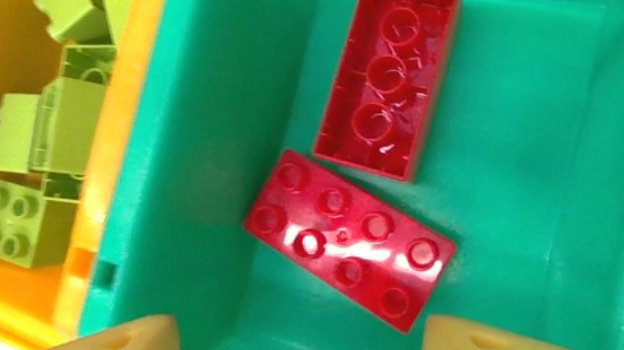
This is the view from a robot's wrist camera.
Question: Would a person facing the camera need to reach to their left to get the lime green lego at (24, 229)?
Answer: no

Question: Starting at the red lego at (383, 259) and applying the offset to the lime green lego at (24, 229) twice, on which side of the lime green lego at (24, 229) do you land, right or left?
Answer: left

